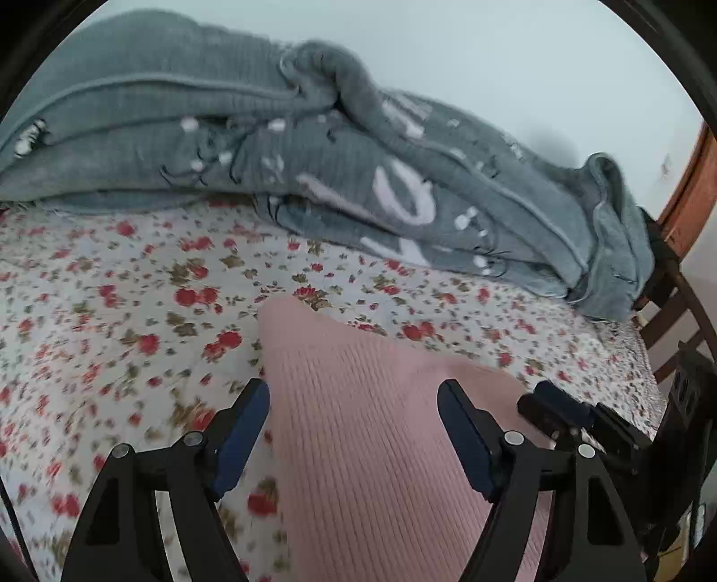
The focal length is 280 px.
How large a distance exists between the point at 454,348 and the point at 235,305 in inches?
9.07

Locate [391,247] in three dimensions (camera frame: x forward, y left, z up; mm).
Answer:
(343, -48, 80)

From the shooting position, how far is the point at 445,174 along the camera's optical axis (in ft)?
1.02

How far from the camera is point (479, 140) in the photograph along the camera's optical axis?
40.7 centimetres

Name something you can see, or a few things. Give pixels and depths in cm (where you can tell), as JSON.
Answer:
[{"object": "pink ribbed knit garment", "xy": [367, 430]}, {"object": "rumpled grey blanket", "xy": [314, 152], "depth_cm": 25.2}, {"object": "wooden chair", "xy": [672, 313]}, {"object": "floral bed sheet", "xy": [112, 313]}]

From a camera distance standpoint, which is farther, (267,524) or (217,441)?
(267,524)

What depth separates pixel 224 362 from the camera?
0.647ft

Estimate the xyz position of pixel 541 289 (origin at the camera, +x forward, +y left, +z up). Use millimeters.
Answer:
(435, -352, 40)

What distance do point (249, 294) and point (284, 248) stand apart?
3.06 inches

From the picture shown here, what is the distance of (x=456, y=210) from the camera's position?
0.33 metres

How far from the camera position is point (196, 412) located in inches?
6.39

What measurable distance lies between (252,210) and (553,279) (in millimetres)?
546

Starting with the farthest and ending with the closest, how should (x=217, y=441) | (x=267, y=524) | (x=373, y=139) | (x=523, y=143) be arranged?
1. (x=523, y=143)
2. (x=373, y=139)
3. (x=267, y=524)
4. (x=217, y=441)

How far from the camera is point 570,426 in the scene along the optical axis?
12.2 cm

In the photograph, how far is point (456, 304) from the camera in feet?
1.13

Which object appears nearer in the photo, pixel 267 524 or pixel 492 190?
pixel 267 524

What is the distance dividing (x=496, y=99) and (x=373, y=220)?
1.745ft

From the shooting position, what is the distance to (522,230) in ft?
1.15
